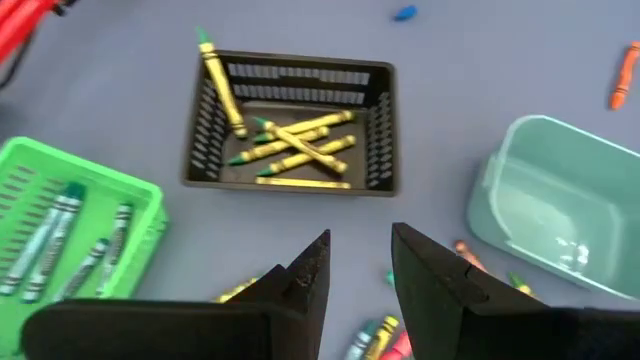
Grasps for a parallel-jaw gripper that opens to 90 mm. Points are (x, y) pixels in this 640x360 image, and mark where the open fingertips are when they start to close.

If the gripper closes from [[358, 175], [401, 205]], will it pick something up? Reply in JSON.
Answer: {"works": true}

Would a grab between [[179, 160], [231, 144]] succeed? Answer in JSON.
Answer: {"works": true}

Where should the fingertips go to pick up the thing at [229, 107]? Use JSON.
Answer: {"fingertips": [[306, 171], [308, 225]]}

